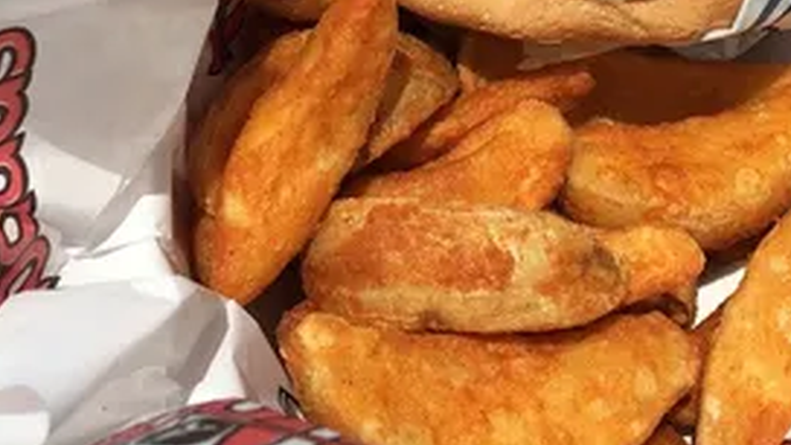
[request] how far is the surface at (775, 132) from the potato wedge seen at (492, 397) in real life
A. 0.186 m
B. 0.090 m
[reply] B.
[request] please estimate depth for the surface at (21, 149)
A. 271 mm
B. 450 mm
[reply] B.
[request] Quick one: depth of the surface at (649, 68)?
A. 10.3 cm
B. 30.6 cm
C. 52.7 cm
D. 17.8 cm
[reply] C.
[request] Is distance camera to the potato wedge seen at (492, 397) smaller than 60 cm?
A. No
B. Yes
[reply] B.
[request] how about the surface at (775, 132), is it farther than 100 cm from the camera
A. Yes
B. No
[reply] B.
